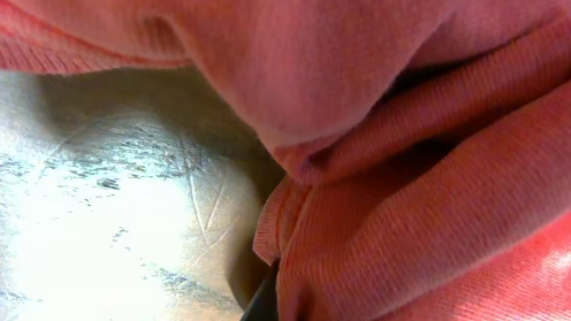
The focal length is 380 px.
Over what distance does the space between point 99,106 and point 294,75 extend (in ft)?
0.13

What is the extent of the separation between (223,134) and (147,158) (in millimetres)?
18

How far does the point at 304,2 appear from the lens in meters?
0.06

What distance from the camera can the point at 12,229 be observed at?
0.09 meters

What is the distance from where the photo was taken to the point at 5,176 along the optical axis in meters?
0.08

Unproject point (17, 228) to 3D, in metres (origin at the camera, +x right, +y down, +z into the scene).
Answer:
(-0.060, 0.015, 0.087)

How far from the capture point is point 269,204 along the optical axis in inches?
3.96

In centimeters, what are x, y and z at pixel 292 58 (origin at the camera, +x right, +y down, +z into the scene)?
(0.1, -1.8, 6.5)

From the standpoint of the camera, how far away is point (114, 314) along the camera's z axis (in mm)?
113

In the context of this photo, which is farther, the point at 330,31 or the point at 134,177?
the point at 134,177

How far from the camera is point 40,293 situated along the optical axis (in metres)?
0.10

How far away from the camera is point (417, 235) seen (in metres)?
0.07

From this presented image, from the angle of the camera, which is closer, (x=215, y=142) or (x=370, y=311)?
(x=370, y=311)

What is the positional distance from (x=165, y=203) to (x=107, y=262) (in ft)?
0.08

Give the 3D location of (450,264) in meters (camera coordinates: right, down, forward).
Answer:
(0.030, 0.019, 0.066)

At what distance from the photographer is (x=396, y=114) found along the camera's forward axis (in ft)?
0.25

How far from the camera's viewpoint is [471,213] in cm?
6.5

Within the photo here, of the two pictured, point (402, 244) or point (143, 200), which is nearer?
point (402, 244)

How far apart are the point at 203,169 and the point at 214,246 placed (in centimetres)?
2.8

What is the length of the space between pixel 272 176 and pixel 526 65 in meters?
0.06

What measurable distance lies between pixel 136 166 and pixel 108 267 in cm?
3.3
